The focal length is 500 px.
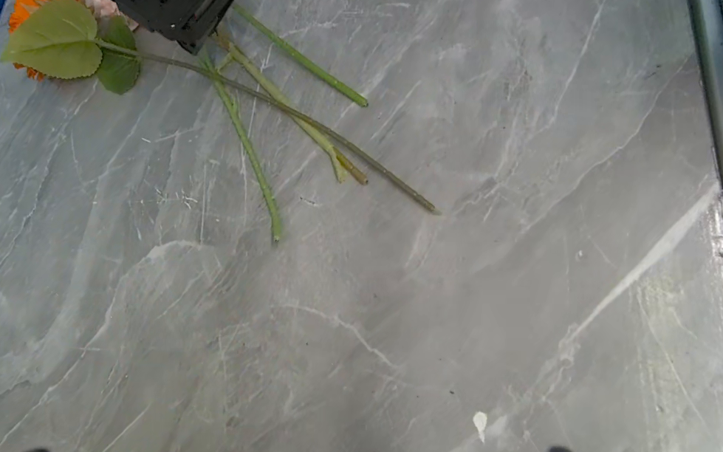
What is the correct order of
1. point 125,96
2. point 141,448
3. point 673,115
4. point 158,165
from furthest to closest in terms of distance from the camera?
point 125,96 > point 158,165 > point 141,448 > point 673,115

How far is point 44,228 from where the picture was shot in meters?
0.435

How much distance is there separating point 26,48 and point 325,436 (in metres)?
0.431

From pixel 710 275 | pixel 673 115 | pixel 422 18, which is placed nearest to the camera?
pixel 710 275

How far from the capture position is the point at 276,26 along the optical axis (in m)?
0.420

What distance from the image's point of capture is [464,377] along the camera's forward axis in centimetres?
29.7

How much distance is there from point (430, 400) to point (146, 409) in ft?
0.665

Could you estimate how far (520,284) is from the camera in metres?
0.303

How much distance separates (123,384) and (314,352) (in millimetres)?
155

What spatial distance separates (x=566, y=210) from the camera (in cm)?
30.8

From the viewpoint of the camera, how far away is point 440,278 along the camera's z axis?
31.7 centimetres

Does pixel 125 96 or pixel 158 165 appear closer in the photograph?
pixel 158 165

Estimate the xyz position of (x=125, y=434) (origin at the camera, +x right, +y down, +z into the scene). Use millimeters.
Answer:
(-172, 140, 349)

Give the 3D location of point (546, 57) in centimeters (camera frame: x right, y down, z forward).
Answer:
(11.9, -10.5, 33.9)

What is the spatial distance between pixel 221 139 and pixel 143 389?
0.625 feet

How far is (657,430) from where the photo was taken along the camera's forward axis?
267 millimetres

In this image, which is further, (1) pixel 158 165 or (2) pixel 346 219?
(1) pixel 158 165

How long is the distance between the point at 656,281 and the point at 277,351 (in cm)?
22.3

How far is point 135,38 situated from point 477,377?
0.430 m

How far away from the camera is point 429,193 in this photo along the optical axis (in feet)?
1.101

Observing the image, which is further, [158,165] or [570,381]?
[158,165]

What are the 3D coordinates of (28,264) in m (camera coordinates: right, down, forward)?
(-0.310, 0.033, 0.428)

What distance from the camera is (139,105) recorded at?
445 mm
